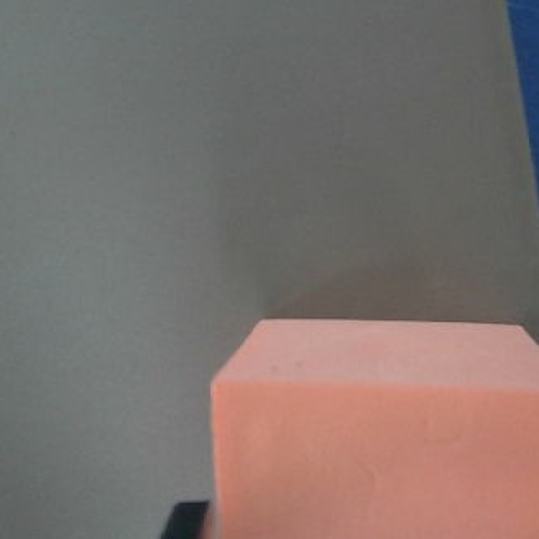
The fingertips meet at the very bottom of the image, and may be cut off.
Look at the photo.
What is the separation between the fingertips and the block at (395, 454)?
The distance separating the block at (395, 454) from the fingertips is 0.043 m.

